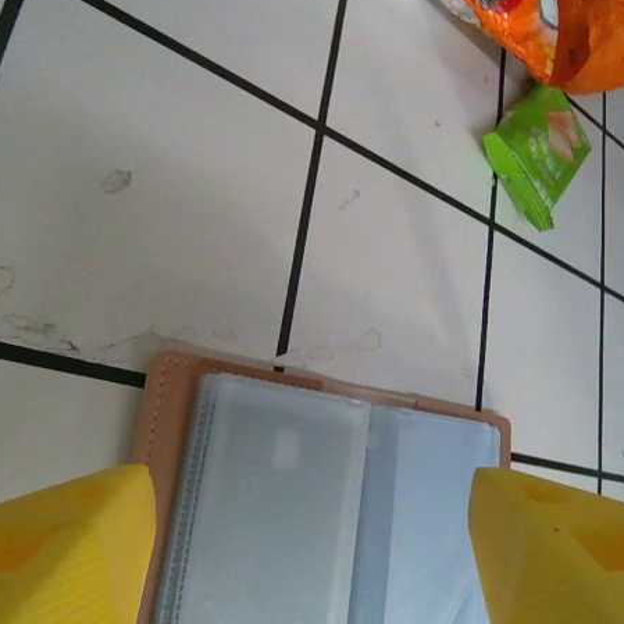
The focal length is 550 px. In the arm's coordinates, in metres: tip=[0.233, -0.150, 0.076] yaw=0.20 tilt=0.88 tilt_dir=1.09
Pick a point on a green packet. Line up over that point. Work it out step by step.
Green packet: pixel (541, 152)
Going straight down, the gripper lands at: (164, 459)
Error right in the image: about 0.171 m
Error up in the image: about 0.127 m
Image right, in the arm's axes = (cos(yaw), sin(yaw)) = (cos(0.20), sin(0.20)) = (0.980, 0.199)
Image up, in the arm's axes = (-sin(yaw), cos(yaw)) = (-0.199, 0.980)
Move = error right * image right + error up * image up = 0.171 * (0.980, 0.199) + 0.127 * (-0.199, 0.980) = (0.142, 0.158) m
Goal = tip + move = (0.233, -0.150) + (0.142, 0.158) = (0.375, 0.008) m
Distance to move = sqrt(0.142^2 + 0.158^2) = 0.212 m
Already lined up (within 0.02 m)? 0.212 >= 0.02, so no
